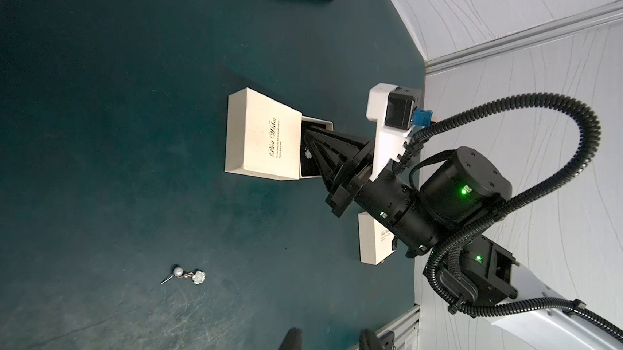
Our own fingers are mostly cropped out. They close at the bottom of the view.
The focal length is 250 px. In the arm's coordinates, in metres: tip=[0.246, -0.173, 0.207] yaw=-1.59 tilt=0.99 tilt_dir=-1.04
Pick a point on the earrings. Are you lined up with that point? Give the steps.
Earrings: at (179, 272)
Going straight down, the gripper lands at: (154, 265)
Offset right in the image ≈ 0.019 m
Offset up in the image ≈ -0.011 m
Image right, in the arm's axes = (cos(yaw), sin(yaw)) = (cos(-1.59), sin(-1.59)) = (-0.019, -1.000)
Image up, in the arm's axes = (-sin(yaw), cos(yaw)) = (1.000, -0.019)
Move = offset right × image right + offset up × image up = 0.019 × (-0.019, -1.000) + (-0.011) × (1.000, -0.019) = (-0.011, -0.019) m
Target = tip + move = (0.246, -0.173) + (-0.011, -0.019) = (0.235, -0.192) m
Length of the move = √((-0.011)² + (-0.019)²) = 0.022 m
Lined up (within 0.02 m)? 0.022 ≥ 0.02, so no
